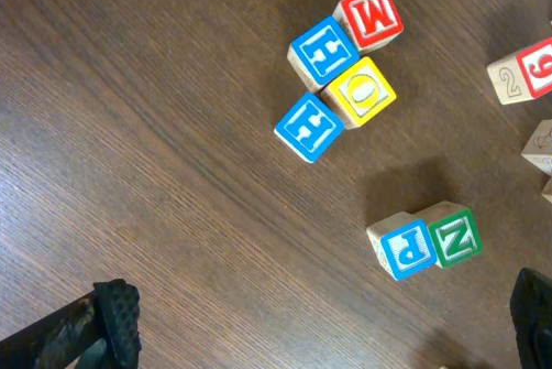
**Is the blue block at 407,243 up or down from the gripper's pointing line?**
Move the gripper down.

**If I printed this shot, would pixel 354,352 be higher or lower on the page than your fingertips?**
In the shot, pixel 354,352 appears lower than the fingertips.

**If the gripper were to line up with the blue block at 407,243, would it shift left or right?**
The answer is right.

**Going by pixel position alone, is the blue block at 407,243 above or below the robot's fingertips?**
The blue block at 407,243 appears above the robot's fingertips in the image.

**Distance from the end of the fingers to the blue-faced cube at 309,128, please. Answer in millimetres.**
I'd put it at 124 millimetres.

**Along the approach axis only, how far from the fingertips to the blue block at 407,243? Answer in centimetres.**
Still 10 centimetres.

